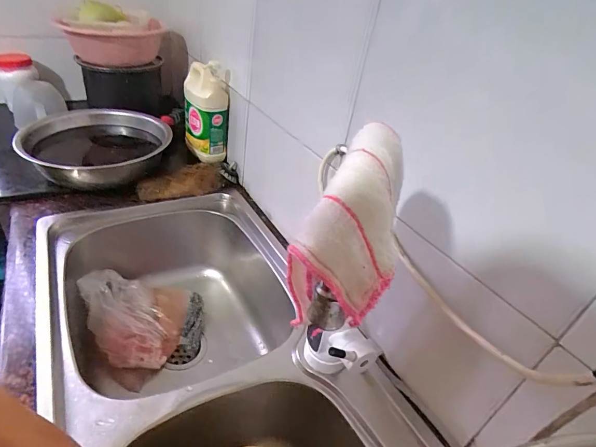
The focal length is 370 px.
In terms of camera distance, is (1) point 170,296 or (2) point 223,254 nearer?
(1) point 170,296

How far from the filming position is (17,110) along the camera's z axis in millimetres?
1020

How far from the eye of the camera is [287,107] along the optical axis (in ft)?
3.604

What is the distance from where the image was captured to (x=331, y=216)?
0.222 metres

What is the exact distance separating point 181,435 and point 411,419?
29.4 cm

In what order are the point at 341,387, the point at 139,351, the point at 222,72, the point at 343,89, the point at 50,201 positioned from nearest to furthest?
the point at 341,387
the point at 139,351
the point at 50,201
the point at 222,72
the point at 343,89

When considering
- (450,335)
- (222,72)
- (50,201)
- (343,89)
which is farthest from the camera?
(343,89)

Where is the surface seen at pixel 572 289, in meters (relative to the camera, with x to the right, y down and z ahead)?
(0.227, 0.055, 0.333)

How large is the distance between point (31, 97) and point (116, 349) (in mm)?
782

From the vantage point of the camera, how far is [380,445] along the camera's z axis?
18.31 inches

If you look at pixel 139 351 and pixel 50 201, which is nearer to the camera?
pixel 139 351

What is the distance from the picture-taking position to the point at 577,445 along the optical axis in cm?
20.3

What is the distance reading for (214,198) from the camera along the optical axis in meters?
0.851

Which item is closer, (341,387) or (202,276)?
(341,387)

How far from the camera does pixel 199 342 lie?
2.530ft

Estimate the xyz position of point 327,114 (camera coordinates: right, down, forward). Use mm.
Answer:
(84, -323, 1107)

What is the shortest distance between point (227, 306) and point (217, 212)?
8.91 inches

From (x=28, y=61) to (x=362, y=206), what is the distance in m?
1.250

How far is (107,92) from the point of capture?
1184 mm

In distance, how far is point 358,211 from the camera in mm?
222

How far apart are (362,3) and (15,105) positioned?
3.369 ft

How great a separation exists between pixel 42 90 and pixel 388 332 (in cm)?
109.9

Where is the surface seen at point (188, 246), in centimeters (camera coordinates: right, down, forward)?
(-28.4, 5.9, 92.5)
